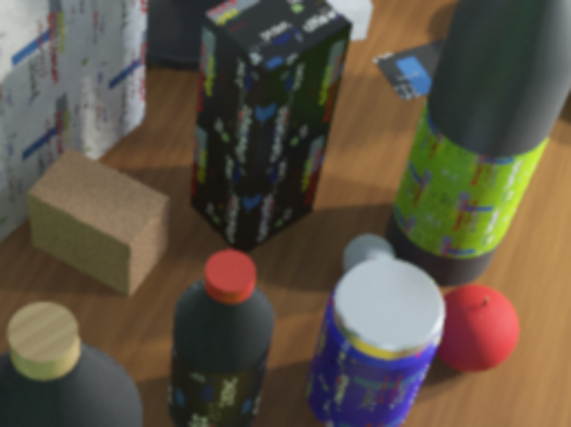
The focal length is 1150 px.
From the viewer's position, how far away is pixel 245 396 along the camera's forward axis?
757 mm

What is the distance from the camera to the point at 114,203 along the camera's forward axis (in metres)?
0.841

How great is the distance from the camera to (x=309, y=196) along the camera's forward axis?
36.14 inches

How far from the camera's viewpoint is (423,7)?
110.7 cm

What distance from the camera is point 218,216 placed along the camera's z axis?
0.900m

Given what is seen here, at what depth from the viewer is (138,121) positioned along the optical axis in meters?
0.976

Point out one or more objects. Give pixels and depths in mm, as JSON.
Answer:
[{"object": "box", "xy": [34, 7], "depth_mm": 761}]
